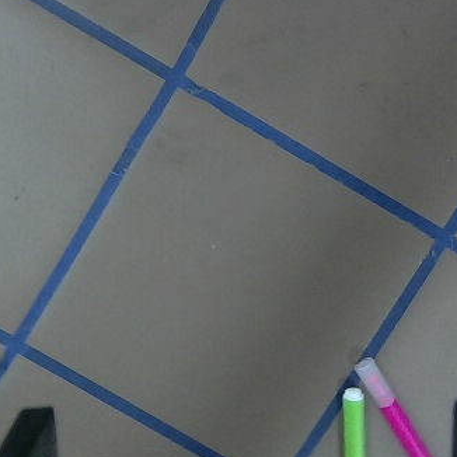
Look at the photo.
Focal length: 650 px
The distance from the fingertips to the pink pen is 37 cm.
